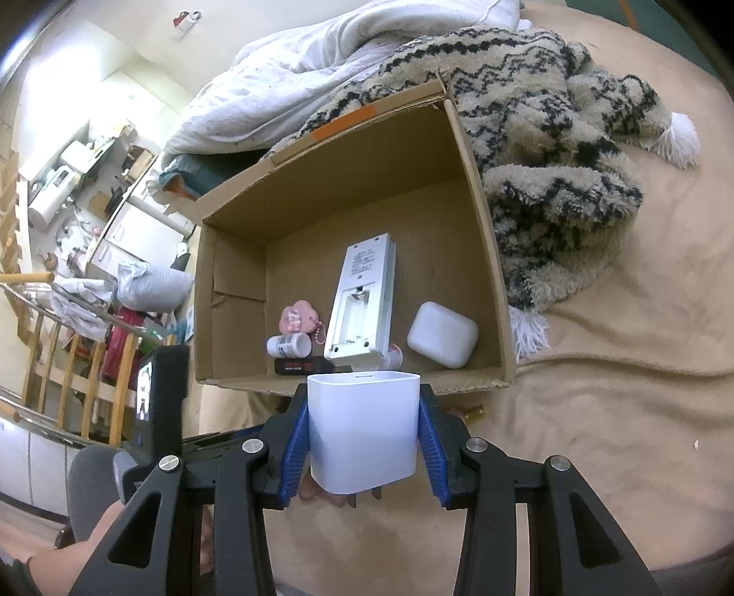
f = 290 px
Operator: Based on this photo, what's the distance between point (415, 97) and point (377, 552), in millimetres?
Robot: Roughly 492 mm in a straight line.
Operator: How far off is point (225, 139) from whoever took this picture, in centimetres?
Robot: 48.6 cm, roughly.
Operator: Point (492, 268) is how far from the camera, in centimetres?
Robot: Around 13.1 cm.
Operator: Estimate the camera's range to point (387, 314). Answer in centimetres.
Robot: Close to 22.1 cm.
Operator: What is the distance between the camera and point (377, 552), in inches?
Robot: I'd estimate 6.7 in.
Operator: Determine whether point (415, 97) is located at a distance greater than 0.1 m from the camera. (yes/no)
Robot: Yes
